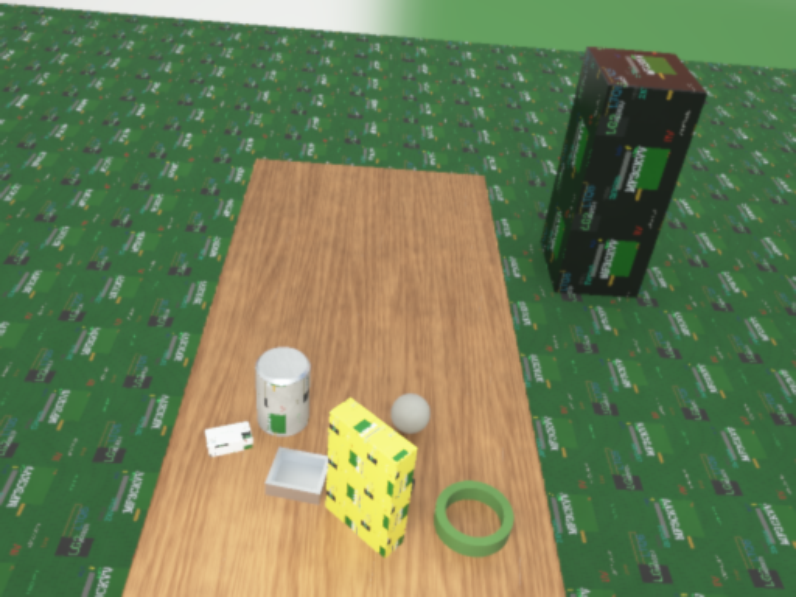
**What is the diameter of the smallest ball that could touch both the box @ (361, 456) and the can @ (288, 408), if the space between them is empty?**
0.12 m

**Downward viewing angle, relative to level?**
37 degrees

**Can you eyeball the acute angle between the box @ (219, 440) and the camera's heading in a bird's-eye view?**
66 degrees

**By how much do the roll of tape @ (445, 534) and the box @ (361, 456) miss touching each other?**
0.05 m

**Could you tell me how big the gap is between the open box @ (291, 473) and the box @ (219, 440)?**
0.04 m

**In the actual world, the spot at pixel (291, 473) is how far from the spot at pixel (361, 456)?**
0.19 m

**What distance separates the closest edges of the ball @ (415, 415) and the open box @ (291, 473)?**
0.11 m

